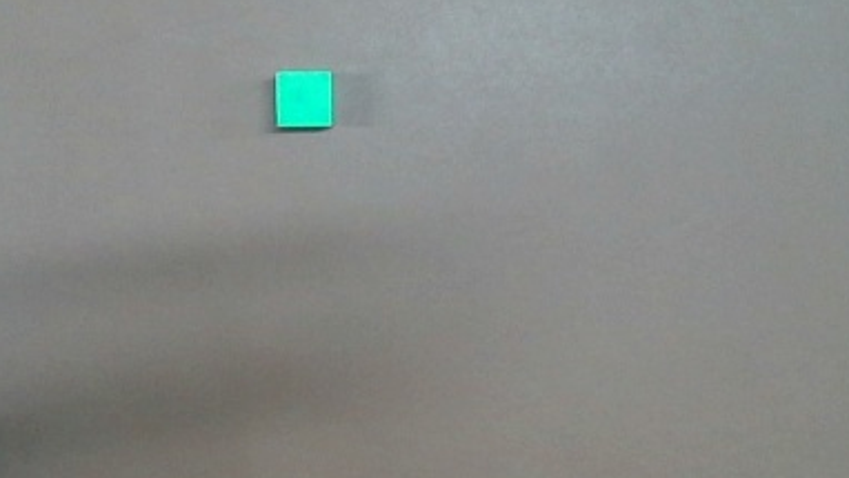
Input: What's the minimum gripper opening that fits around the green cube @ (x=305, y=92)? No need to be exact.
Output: About 4 centimeters across.
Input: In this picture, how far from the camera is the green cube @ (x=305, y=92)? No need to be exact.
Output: Roughly 55 centimeters.
